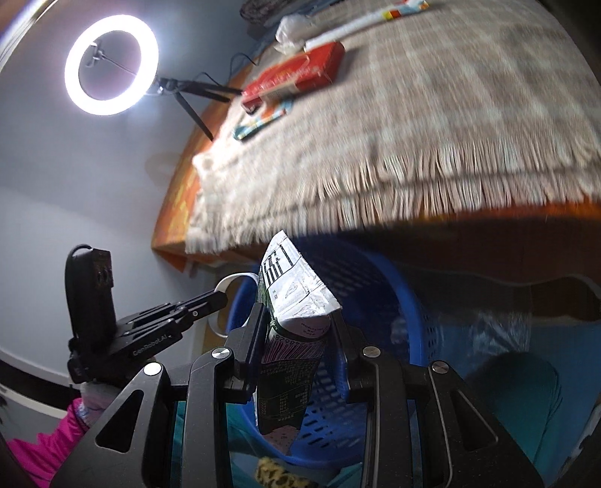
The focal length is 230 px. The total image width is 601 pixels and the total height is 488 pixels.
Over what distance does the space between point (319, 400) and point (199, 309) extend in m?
0.234

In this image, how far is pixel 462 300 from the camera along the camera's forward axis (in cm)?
28.6

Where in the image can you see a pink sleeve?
[41, 446]

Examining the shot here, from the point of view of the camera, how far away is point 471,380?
23.5 centimetres

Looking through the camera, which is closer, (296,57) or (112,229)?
(296,57)

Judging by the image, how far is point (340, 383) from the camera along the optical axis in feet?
0.227

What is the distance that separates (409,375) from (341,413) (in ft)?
0.918

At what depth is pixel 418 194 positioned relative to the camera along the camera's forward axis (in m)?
0.112

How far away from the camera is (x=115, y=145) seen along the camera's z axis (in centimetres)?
60.0

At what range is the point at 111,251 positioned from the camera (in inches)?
24.54

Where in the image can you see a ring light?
(111, 63)

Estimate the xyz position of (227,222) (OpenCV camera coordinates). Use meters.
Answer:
(-0.076, -0.031, 0.250)

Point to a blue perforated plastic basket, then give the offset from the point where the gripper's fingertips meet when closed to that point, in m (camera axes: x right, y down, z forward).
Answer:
(406,311), offset (0.075, 0.006, 0.013)

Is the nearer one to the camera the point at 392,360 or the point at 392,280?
the point at 392,360

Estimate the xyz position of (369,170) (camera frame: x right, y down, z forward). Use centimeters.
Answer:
(4.6, -5.0, 13.5)

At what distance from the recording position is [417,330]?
0.133 metres

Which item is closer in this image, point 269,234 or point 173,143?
point 269,234

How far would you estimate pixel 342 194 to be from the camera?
148 mm

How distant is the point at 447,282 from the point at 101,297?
421 mm

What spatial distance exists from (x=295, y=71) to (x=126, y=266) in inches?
31.66
